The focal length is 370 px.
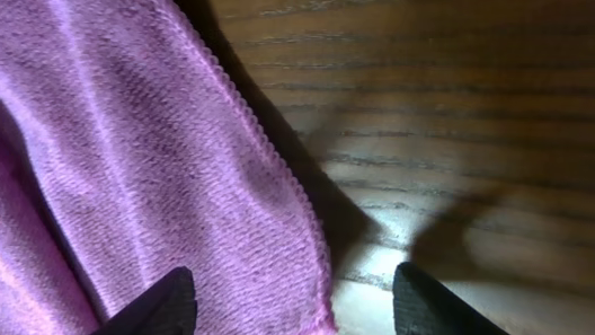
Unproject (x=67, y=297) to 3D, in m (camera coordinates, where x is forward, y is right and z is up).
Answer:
(0.167, -0.107, -0.060)

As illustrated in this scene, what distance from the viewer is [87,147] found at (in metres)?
0.133

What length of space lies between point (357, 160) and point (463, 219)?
0.090ft

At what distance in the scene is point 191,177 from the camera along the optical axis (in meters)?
0.114

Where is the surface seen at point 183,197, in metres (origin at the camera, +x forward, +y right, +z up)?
(0.117, -0.037, -0.010)

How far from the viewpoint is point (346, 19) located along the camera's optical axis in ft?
0.263

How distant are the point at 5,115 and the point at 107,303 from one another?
0.092 m

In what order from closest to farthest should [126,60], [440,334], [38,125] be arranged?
[440,334] < [126,60] < [38,125]

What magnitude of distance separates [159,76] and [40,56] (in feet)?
0.184

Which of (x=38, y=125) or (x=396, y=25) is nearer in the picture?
(x=396, y=25)

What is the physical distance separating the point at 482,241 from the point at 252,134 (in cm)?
6.1

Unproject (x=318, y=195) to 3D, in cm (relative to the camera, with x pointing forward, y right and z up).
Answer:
(10.0, 0.6, -0.8)

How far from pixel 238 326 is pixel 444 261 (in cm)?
7.9

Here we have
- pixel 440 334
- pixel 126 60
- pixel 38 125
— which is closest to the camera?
pixel 440 334

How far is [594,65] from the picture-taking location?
64mm

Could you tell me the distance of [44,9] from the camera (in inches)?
4.57

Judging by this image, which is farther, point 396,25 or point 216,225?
point 216,225

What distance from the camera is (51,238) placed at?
16.6 centimetres

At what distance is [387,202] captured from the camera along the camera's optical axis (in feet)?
0.301

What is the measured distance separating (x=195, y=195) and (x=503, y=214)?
0.281 feet

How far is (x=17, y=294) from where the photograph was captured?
0.551 ft

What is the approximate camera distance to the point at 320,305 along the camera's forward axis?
0.357ft

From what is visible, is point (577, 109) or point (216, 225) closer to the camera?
point (577, 109)
